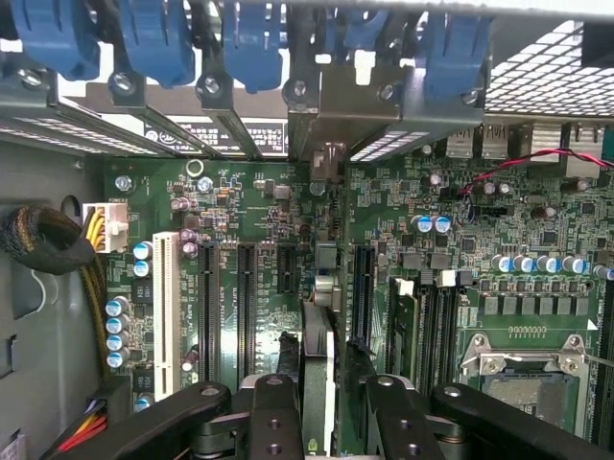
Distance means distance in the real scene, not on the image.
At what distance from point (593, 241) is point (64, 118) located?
0.25m

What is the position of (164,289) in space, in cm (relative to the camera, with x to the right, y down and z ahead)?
(-7.1, 2.8, 19.0)

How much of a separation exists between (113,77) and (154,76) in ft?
0.04

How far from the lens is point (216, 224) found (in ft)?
0.65

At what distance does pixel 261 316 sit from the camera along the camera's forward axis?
0.665 ft

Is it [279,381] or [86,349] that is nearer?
[279,381]

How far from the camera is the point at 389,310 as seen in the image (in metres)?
0.20

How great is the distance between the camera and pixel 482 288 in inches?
8.16

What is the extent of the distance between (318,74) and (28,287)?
142mm

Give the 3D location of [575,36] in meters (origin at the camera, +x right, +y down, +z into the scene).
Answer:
(0.063, -0.046, 0.087)

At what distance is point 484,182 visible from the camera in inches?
7.85

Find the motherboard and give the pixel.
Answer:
[288,201]

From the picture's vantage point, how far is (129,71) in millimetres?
84

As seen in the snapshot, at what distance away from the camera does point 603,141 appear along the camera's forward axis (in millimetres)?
192

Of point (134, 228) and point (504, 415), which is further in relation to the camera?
point (134, 228)

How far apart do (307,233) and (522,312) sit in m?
0.12

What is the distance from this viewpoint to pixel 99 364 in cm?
20.2

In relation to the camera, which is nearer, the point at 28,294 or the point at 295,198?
the point at 28,294
